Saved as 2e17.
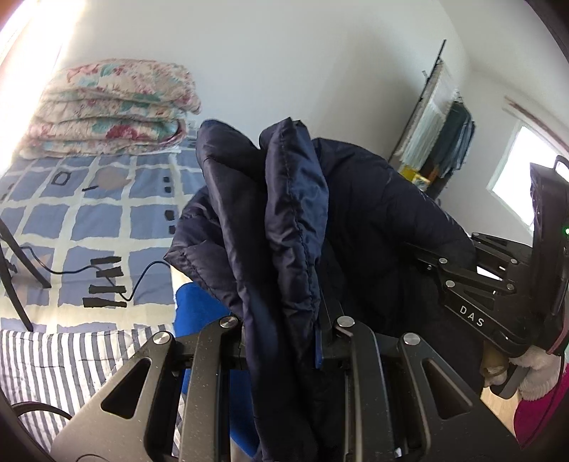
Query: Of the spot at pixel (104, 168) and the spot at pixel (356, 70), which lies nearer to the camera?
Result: The spot at pixel (104, 168)
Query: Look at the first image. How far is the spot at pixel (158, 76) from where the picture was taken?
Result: 472 mm
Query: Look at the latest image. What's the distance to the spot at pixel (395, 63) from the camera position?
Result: 1247 mm
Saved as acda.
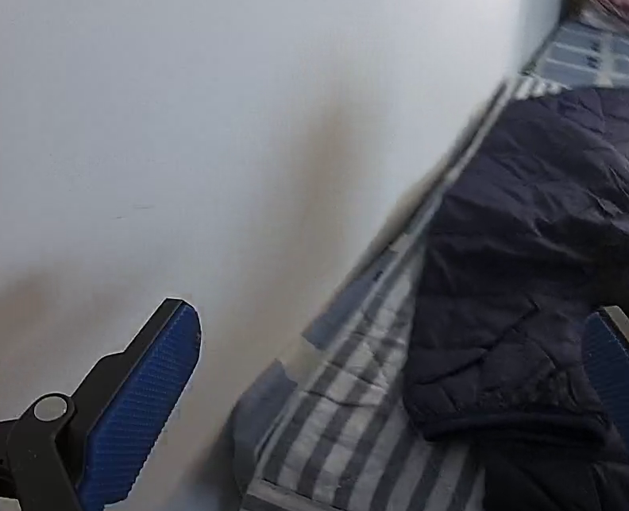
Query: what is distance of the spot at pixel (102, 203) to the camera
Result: 186 mm
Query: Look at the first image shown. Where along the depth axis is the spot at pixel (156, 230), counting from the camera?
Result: 403 mm
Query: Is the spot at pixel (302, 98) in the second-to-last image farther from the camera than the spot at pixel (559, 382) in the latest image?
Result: Yes
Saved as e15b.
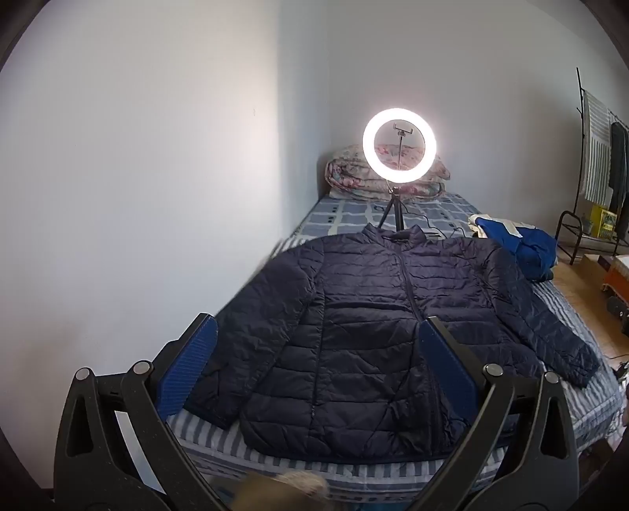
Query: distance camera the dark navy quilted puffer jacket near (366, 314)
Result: 471 mm
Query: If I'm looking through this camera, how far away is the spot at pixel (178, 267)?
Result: 377 mm
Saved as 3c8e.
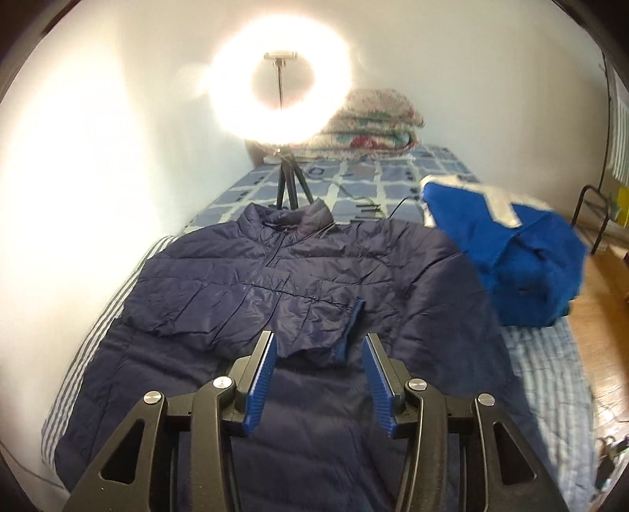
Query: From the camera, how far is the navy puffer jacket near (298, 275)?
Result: 390 mm
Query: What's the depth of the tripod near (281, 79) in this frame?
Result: 378 mm
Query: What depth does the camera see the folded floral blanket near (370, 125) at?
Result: 886 mm
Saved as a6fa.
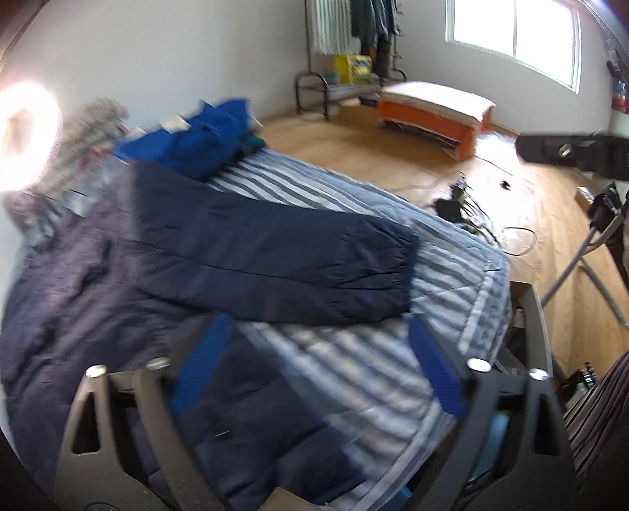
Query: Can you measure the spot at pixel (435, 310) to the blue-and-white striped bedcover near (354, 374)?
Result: 107 mm
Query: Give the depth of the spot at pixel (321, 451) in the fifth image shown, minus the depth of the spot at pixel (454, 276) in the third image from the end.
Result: -462 mm
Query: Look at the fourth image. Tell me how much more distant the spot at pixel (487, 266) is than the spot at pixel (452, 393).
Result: 56 mm
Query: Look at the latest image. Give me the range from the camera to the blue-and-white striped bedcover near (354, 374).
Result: 194 mm
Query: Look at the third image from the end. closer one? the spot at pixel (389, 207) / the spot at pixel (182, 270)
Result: The spot at pixel (182, 270)
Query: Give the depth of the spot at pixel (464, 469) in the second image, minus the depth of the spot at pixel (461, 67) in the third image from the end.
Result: -942 mm
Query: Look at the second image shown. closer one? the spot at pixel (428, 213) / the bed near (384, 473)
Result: The bed near (384, 473)
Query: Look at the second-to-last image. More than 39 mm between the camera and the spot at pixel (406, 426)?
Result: Yes
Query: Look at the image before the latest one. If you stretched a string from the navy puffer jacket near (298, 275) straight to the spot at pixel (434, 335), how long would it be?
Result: 229 mm
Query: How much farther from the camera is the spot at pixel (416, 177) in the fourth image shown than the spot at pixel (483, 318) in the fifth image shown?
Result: 557 mm
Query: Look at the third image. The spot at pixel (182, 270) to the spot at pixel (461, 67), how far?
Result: 2189 mm
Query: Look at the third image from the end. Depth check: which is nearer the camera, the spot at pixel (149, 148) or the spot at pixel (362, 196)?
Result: The spot at pixel (149, 148)
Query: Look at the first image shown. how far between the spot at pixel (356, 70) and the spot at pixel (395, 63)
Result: 457 mm
